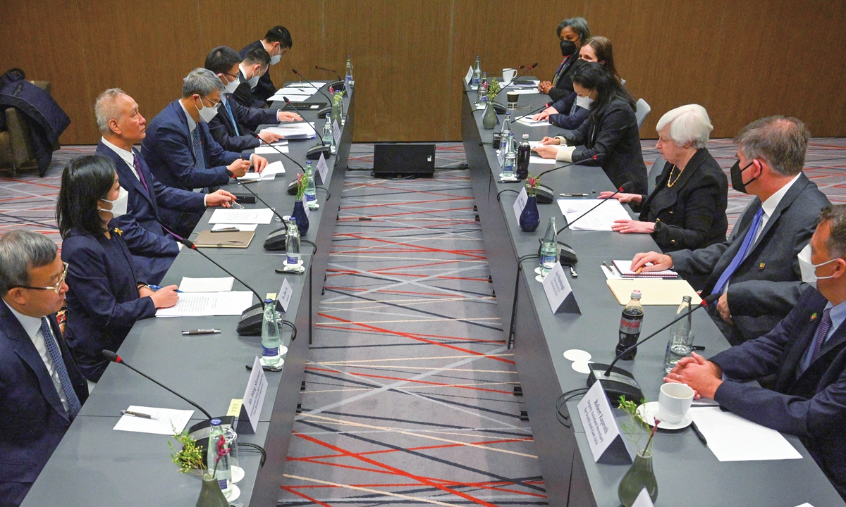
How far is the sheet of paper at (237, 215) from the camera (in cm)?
363.5
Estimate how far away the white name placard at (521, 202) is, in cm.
368.6
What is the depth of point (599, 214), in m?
3.69
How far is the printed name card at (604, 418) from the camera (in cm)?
196.4
